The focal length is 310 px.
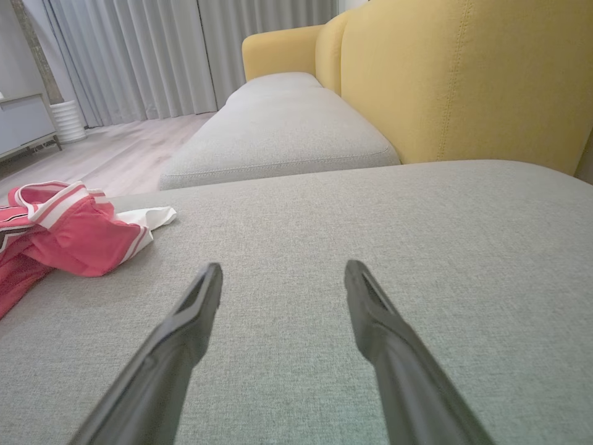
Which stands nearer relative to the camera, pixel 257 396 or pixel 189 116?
pixel 257 396

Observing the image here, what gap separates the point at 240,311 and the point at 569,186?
41.6cm

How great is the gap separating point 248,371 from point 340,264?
114 millimetres

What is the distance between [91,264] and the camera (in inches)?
9.92

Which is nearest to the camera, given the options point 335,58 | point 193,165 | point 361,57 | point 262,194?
point 262,194

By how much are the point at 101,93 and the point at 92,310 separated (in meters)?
4.261

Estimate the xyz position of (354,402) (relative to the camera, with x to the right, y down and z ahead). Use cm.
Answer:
(3.2, 9.9, 16.2)

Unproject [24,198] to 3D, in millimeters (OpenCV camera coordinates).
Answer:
(-255, -24, 267)

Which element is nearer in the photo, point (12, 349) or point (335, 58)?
point (12, 349)

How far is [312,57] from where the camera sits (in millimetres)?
2691

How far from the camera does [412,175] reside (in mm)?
421

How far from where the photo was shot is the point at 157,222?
1.090 ft

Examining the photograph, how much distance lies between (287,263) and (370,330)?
0.590ft

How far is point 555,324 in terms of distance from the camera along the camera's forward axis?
0.642 ft

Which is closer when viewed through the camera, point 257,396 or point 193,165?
point 257,396

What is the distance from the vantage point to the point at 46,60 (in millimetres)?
2883

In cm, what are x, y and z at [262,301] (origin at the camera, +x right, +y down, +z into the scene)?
(-2.5, 5.9, 22.3)

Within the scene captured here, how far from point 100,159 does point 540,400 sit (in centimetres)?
270.9

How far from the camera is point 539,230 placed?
285 mm

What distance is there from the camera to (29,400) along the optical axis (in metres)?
0.168

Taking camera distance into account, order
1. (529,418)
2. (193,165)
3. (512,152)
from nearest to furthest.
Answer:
(529,418) → (512,152) → (193,165)

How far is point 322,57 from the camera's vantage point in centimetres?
208.2

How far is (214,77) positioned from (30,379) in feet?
12.896
